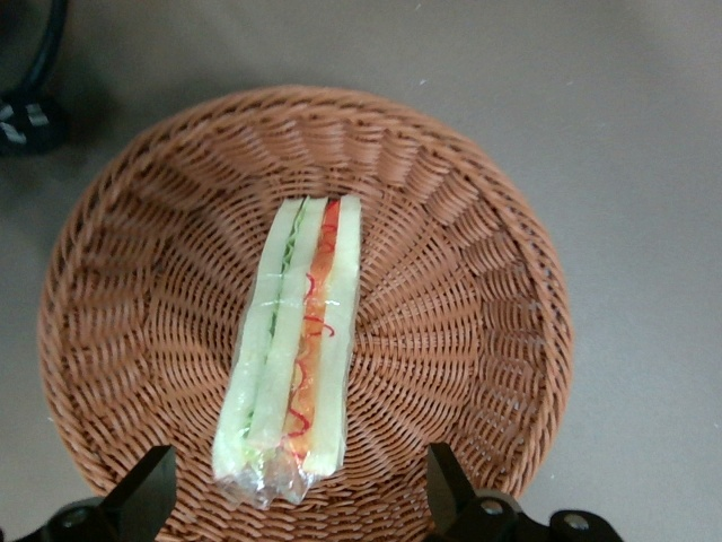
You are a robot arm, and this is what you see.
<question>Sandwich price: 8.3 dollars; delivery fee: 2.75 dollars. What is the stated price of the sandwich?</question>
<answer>The stated price of the sandwich is 8.3 dollars.</answer>
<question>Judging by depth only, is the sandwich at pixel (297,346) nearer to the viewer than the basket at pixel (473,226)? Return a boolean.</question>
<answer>True</answer>
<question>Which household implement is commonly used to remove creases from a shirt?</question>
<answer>A clothes iron</answer>
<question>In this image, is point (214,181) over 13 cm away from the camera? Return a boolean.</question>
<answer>True</answer>
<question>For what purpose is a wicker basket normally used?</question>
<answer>A wicker basket is normally used for holding, storing or carrying items.</answer>
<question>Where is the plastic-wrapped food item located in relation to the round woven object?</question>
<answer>Inside the woven basket</answer>
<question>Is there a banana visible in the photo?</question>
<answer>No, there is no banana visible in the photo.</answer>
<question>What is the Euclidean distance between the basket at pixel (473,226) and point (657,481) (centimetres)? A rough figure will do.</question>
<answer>24 cm.</answer>
